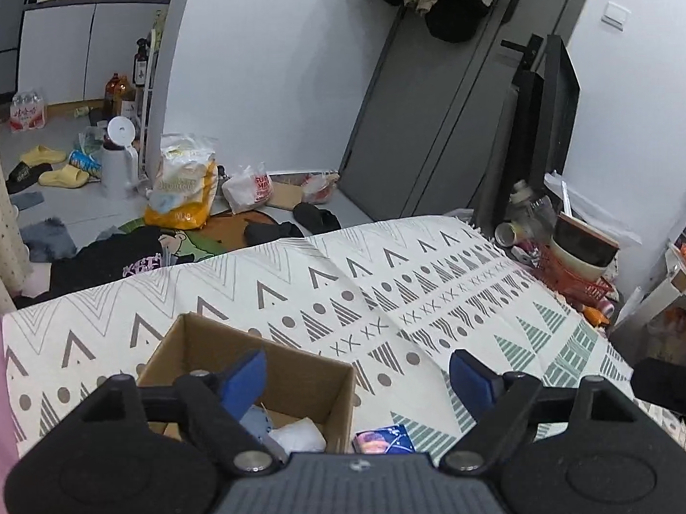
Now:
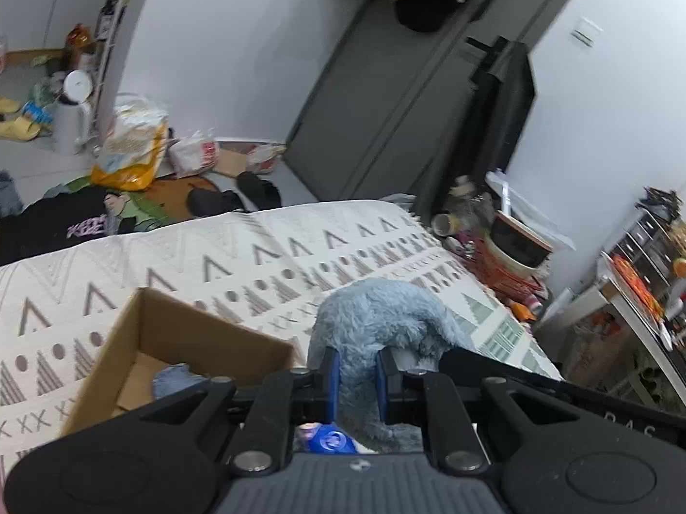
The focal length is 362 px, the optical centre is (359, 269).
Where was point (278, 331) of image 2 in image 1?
[340, 355]
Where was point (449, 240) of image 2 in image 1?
[513, 249]
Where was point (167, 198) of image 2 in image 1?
[223, 234]
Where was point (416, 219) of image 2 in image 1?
[478, 230]
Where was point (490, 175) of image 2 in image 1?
[547, 177]
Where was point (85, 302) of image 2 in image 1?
[132, 333]
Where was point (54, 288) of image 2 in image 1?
[99, 320]
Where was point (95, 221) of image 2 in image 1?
[150, 260]
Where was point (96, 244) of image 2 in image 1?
[144, 276]
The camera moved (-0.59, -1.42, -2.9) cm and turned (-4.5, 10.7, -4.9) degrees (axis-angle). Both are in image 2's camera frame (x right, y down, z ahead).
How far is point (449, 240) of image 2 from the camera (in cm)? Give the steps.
Same point in image 1: (513, 249)
Lens distortion: too large to triangulate
Depth ≈ 94.5 cm
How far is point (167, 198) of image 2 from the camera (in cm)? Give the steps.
Same point in image 1: (223, 234)
Lens distortion: too large to triangulate
Depth ≈ 111.3 cm
